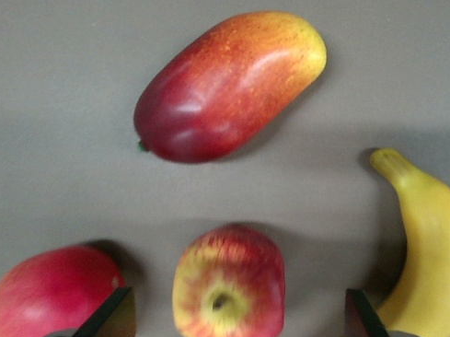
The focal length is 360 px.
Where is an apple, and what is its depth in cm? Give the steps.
Position in the image: (230, 289)
Edges: (172, 291), (284, 291)
Size in the image = 284 - 172 = 112 px
Actual size ~ 6.2 cm
Distance = focal length * actual size / size in the image = 360 * 6.2 / 112 = 19.9 cm
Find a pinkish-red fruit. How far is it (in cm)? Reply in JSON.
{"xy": [46, 303], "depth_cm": 19.9}
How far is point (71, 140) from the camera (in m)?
0.257
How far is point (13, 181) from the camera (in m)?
0.262
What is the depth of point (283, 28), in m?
0.194
